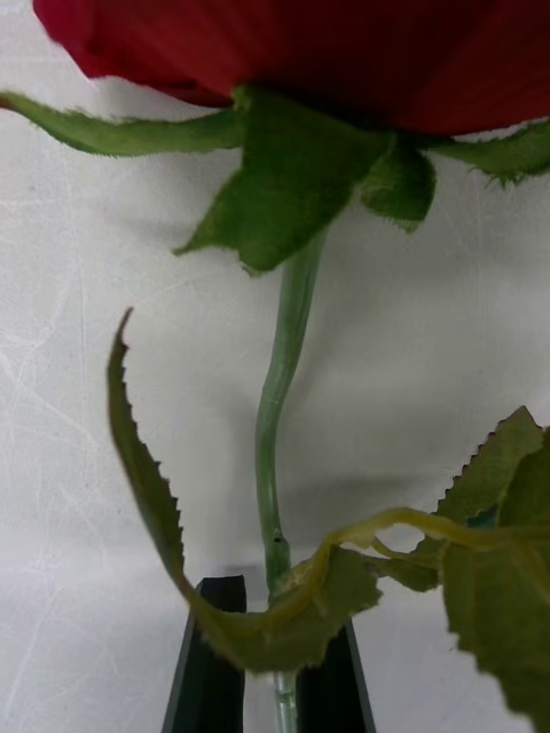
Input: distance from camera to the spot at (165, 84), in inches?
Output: 2.8
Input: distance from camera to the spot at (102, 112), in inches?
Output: 3.2
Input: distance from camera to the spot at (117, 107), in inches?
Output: 3.2
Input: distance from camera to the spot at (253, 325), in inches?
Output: 3.7
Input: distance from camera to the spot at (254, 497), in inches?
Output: 4.1
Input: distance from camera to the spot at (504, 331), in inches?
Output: 3.7
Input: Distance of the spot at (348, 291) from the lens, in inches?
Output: 3.6
